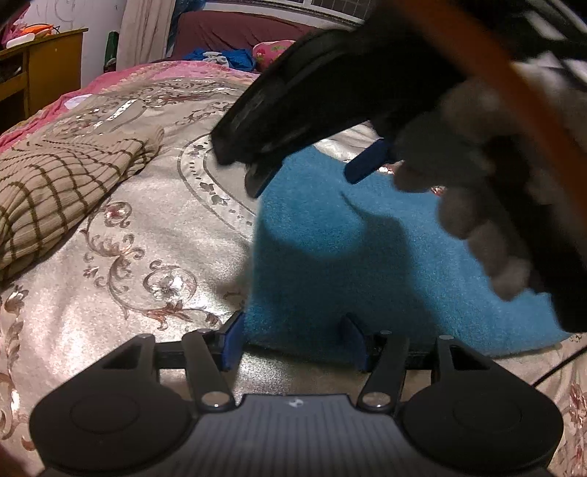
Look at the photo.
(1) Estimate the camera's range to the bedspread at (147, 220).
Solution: ~208mm
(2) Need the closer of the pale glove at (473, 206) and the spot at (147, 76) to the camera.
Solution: the pale glove at (473, 206)
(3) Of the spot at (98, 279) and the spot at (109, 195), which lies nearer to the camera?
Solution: the spot at (98, 279)
